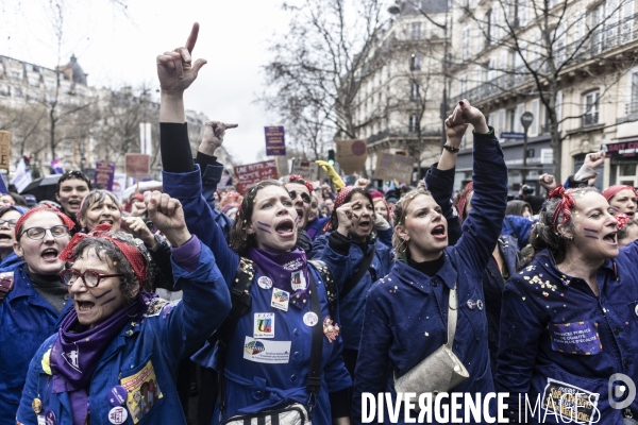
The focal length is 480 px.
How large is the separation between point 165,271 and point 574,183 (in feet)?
10.0

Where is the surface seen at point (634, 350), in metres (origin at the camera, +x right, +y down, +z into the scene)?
(1.48, 0.65, 2.27)

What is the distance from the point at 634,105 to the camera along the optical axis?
17.4 meters

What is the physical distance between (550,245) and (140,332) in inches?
81.5

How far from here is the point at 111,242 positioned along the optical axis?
1984mm

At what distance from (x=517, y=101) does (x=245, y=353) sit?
1063 inches

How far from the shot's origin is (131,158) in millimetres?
11172

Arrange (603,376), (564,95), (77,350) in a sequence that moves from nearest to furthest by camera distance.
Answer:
(77,350) < (603,376) < (564,95)

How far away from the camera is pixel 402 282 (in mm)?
2436

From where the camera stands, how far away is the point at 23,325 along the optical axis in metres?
2.50

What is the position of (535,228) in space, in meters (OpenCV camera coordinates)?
(1.22, 0.09, 2.73)

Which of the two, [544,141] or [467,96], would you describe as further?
[467,96]

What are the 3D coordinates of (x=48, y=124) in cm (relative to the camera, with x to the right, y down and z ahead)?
(-2067, -670, 3691)

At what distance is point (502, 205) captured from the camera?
8.52 feet

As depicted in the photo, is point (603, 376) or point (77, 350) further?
point (603, 376)

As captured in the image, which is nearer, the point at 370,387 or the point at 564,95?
the point at 370,387

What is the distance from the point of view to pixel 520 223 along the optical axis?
4.15 meters

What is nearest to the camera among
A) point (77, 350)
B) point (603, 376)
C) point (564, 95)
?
point (77, 350)

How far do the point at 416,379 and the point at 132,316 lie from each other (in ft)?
4.29

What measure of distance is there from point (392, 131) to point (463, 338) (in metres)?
41.1

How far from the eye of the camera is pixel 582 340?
2.26 meters

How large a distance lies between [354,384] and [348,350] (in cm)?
97

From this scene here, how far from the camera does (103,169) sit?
1237 cm
